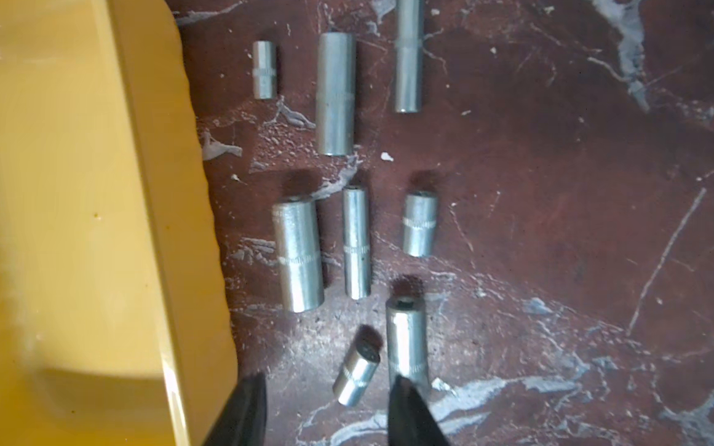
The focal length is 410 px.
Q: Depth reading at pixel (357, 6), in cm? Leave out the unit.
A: 17.3
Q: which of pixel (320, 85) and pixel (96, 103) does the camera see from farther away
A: pixel (96, 103)
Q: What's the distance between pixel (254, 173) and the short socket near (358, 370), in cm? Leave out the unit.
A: 9.9
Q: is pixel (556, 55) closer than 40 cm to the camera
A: yes
